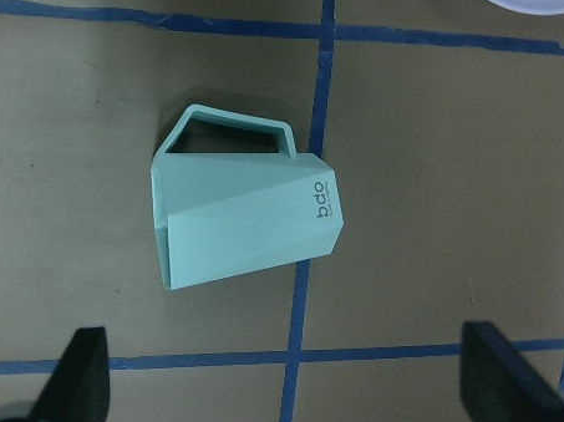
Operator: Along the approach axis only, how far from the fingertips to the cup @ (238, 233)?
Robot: About 15.6 cm.
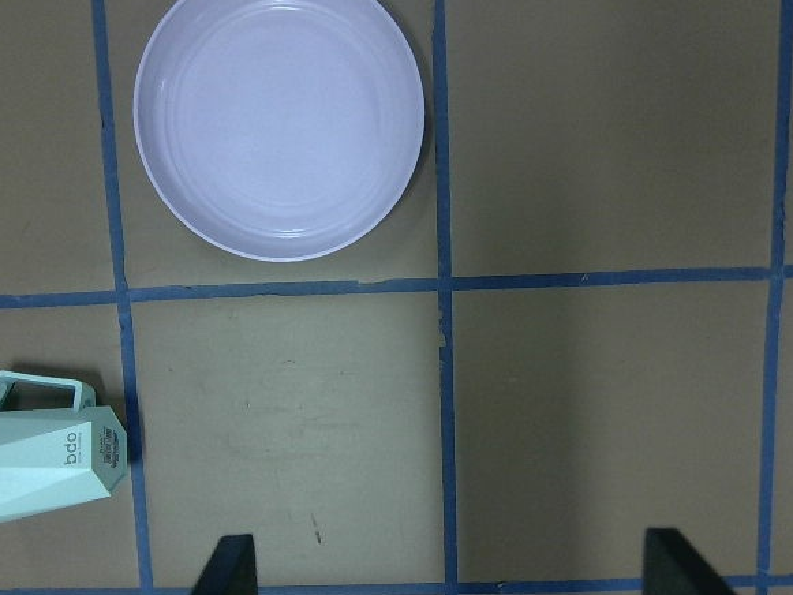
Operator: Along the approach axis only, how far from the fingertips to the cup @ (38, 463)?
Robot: About 25.3 cm.
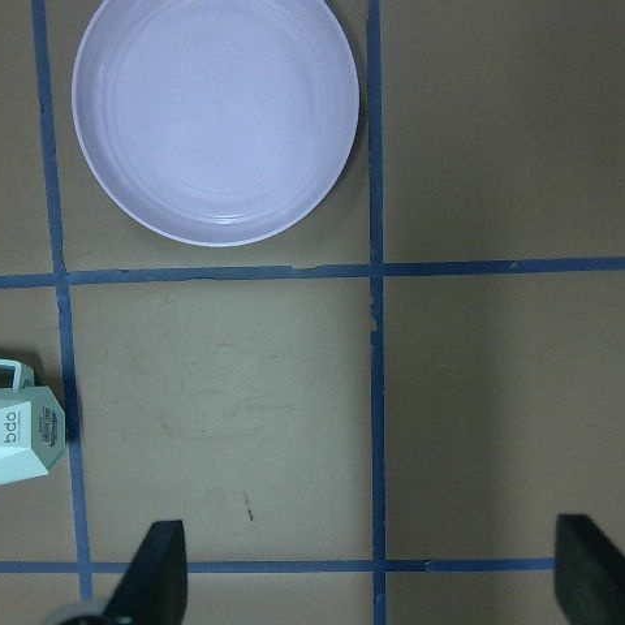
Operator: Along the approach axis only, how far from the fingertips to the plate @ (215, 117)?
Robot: About 29.6 cm.
